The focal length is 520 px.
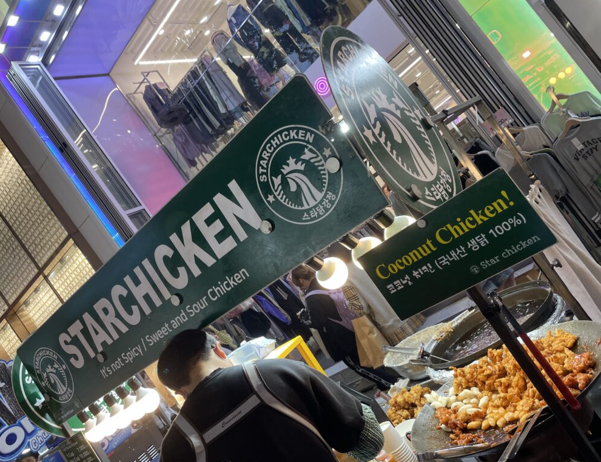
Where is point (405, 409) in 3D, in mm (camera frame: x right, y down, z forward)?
(595, 1013, 2939)

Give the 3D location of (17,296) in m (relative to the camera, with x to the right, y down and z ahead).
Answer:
(-4.21, 0.97, 7.71)

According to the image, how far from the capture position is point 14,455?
16.9ft

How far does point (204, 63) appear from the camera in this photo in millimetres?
6701

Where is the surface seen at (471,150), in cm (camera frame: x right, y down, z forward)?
(169, -79, 513)

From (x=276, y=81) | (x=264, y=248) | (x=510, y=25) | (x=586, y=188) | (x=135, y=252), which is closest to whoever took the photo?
(x=264, y=248)

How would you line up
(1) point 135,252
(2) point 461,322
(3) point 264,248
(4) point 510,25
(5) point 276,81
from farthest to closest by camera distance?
1. (5) point 276,81
2. (4) point 510,25
3. (2) point 461,322
4. (1) point 135,252
5. (3) point 264,248

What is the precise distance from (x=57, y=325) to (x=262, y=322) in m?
4.22

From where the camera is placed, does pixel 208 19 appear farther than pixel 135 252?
Yes

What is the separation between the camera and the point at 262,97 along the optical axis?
20.7 ft

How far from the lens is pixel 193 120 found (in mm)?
7074

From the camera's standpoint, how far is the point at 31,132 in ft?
22.7

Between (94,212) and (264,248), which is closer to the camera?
(264,248)

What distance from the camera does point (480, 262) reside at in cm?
139

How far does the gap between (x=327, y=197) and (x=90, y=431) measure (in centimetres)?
309

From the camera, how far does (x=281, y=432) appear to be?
2.02 m

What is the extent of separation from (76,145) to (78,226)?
3.56 ft

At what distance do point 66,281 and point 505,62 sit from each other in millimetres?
6123

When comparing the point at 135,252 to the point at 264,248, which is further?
the point at 135,252

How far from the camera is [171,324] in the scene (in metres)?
2.26

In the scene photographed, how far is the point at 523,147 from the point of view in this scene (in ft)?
15.7

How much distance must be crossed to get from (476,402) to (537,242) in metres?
1.18
